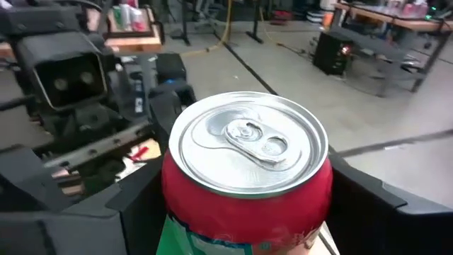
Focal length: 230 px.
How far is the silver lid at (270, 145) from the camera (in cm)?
7.7
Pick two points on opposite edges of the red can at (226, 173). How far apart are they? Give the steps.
True size ~ 5.9 cm
Edges: (162, 173), (331, 173)
Size in the image = 331 - 162 = 169 px
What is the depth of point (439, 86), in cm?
295.5
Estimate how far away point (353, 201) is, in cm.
7.6
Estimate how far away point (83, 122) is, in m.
0.18
